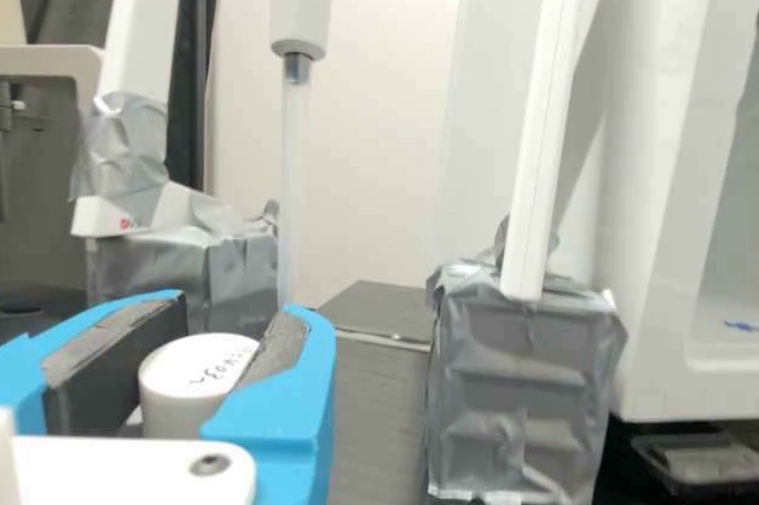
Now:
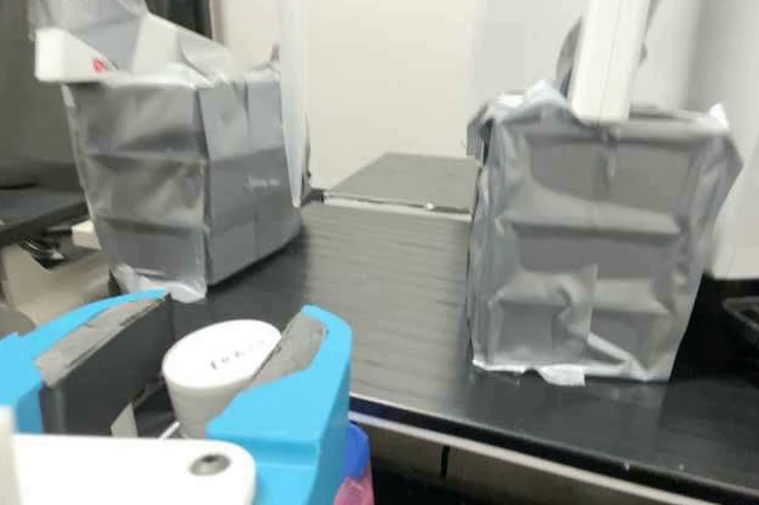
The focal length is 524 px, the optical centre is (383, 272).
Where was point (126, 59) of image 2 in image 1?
[147, 218]
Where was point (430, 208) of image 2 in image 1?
[396, 338]
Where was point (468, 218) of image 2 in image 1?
[428, 349]
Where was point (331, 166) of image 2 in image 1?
[306, 285]
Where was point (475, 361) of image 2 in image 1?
[430, 490]
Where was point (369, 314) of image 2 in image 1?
[338, 442]
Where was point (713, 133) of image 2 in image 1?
[604, 311]
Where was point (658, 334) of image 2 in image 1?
[578, 468]
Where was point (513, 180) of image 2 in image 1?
[457, 338]
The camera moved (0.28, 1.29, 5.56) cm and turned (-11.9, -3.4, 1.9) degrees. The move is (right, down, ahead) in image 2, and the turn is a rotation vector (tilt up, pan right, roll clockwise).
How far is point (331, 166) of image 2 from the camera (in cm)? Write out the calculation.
Same point in image 1: (306, 285)
Lens distortion: small
With the camera's turn undone = (306, 285) rotated by (11.9, 3.4, -1.9) degrees = (335, 177)
Parallax in y = 177 - 166 = 11 px
Pixels from centre = 177 - 272 = -95 px
Depth = (focal length * move down - pixels from centre * move ahead) / parallax = (524 * 1.29 - (-95) * 5.56) / 11 = (675.96 - (-528.2)) / 11 = 1204.16 / 11 = 109.5 cm
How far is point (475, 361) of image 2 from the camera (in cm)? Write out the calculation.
Same point in image 1: (430, 490)
Lens distortion: small
With the camera's turn undone = (430, 490) rotated by (11.9, 3.4, -1.9) degrees = (463, 370)
Parallax in x = 463 - 475 = -12 px
Pixels from centre = 463 - 383 = 80 px
Depth = (focal length * move right - pixels from centre * move ahead) / parallax = (524 * 0.28 - 80 * 5.56) / (-12) = (146.72 - 444.8) / (-12) = -298.08 / (-12) = 24.8 cm
